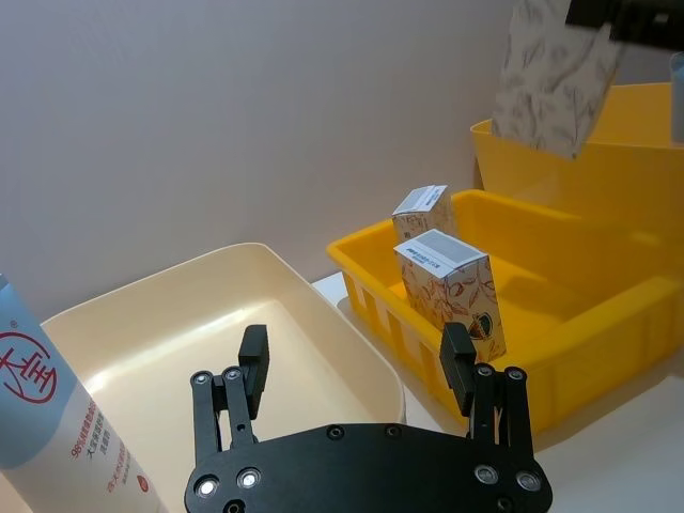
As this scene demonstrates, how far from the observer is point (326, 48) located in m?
0.44

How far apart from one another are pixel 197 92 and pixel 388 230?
9.15 inches

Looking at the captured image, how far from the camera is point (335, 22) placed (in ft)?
1.43

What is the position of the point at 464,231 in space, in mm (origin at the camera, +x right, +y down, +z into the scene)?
(135, -30, 461)

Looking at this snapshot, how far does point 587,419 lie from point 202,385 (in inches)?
9.07

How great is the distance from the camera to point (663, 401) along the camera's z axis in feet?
0.83

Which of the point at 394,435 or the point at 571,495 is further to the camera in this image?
the point at 571,495

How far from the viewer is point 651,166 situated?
312mm

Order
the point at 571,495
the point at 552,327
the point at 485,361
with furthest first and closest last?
the point at 552,327 → the point at 485,361 → the point at 571,495

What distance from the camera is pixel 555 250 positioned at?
14.19 inches

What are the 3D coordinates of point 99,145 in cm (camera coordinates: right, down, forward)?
(-22.8, -10.6, 39.4)

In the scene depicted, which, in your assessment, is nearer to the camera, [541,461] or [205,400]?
[205,400]

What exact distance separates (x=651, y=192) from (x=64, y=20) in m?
0.50

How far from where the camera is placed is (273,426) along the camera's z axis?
31.5 centimetres

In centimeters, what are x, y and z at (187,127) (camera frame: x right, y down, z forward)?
(-15.3, -13.0, 41.6)

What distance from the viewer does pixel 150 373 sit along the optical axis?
0.42 metres

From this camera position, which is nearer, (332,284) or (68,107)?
(68,107)

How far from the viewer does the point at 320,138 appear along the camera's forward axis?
46.7cm

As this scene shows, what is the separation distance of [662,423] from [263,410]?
0.867ft

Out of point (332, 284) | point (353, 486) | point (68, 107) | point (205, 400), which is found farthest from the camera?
point (332, 284)

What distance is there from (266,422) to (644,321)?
262mm

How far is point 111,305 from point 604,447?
435mm

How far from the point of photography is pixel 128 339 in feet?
1.45
